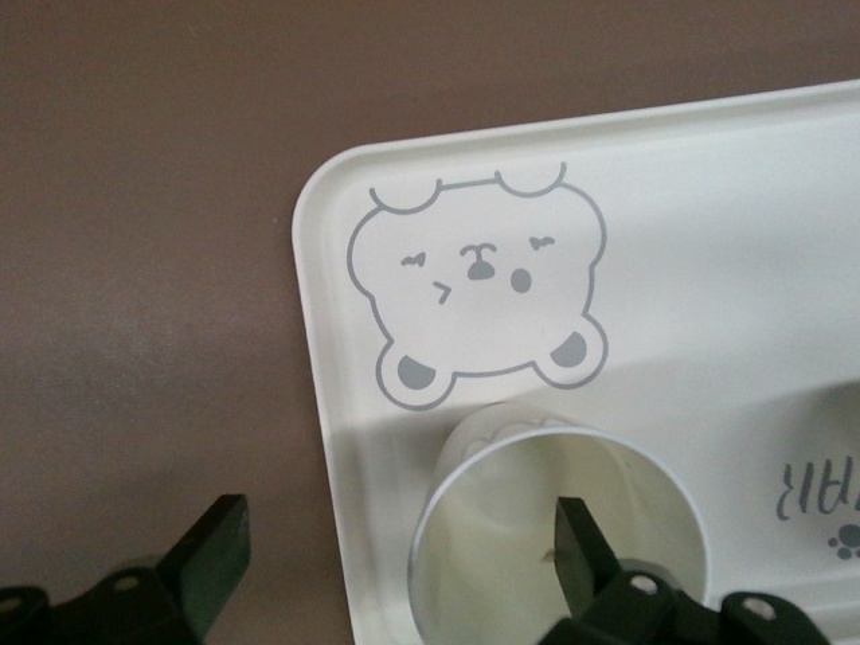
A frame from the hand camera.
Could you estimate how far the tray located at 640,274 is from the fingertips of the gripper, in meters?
0.134m in a straight line.
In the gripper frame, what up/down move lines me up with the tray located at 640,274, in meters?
The gripper should go 0.080m up.
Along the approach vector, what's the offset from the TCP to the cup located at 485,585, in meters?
About 0.022m.
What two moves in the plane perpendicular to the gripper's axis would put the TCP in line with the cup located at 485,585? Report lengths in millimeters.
It's 29mm right and 34mm down in the gripper's frame.
